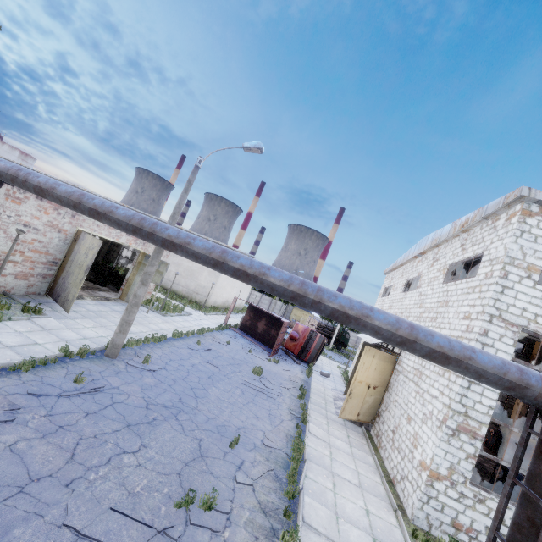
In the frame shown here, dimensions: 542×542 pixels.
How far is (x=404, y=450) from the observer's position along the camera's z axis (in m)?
10.4

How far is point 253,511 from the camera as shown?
633 centimetres

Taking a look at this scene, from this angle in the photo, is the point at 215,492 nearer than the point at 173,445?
Yes

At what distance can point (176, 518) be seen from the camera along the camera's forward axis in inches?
212

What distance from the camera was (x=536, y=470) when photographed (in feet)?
17.8

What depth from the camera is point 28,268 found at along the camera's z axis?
43.3ft

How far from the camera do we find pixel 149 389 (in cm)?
962

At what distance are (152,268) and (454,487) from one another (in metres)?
12.7

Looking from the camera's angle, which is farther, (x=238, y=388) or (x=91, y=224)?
(x=91, y=224)

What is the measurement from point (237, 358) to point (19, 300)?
11.6 metres

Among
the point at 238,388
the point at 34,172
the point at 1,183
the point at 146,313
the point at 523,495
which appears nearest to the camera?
the point at 523,495

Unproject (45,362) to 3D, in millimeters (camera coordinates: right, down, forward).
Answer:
(-7053, 2845, 8469)

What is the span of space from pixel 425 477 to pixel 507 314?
5.79m

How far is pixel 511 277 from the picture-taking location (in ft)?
29.1

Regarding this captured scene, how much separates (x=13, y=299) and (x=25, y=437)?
9.52 m

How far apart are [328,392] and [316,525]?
42.1 feet

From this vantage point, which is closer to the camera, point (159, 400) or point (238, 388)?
point (159, 400)

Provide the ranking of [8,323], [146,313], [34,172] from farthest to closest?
1. [146,313]
2. [8,323]
3. [34,172]

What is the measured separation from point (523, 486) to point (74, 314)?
17.1 m

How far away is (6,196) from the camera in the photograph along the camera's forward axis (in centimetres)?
1148

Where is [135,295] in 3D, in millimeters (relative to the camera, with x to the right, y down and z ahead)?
(-5440, 1006, 10914)

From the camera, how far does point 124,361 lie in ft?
36.0

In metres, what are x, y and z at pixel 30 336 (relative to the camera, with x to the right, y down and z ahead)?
(-8.74, 2.38, 9.83)
